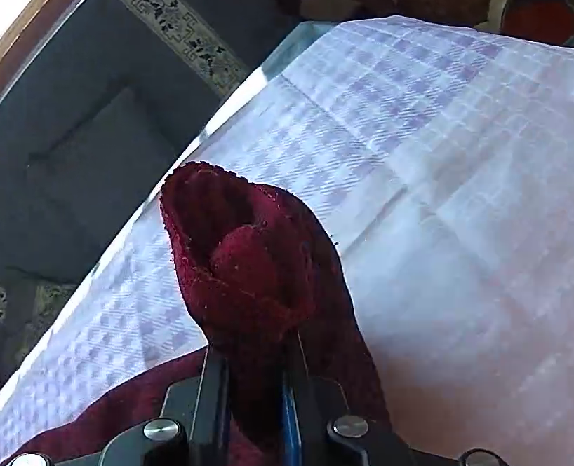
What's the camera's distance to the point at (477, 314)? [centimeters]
About 18.1 cm
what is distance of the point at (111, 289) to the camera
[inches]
About 16.3 in
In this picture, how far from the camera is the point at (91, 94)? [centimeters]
About 101.5 cm
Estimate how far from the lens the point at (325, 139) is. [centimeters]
About 31.6 cm
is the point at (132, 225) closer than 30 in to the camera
Yes
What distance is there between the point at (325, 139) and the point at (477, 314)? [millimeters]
About 181 mm
